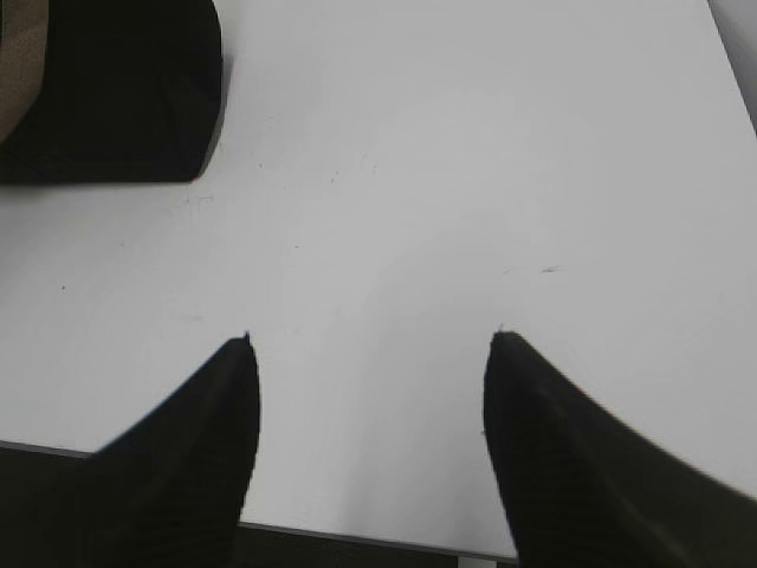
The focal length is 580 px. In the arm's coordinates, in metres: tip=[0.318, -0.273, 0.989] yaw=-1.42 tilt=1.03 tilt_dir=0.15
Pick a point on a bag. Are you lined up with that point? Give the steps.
Bag: pixel (118, 95)
Spot straight below the gripper: (365, 553)
Offset right in the picture ~ -0.156 m
Offset up in the picture ~ 0.251 m
Picture right, in the arm's axes = (cos(yaw), sin(yaw)) = (cos(-1.42), sin(-1.42)) = (0.150, -0.989)
Picture up, in the arm's axes = (-sin(yaw), cos(yaw)) = (0.989, 0.150)
Move = offset right * picture right + offset up * picture up = -0.156 * (0.150, -0.989) + 0.251 * (0.989, 0.150) = (0.225, 0.192) m
Target = tip + move = (0.318, -0.273) + (0.225, 0.192) = (0.543, -0.081) m
Length of the move = sqrt(0.225**2 + 0.192**2) = 0.296 m
Lined up (within 0.02 m)? 0.296 >= 0.02, so no
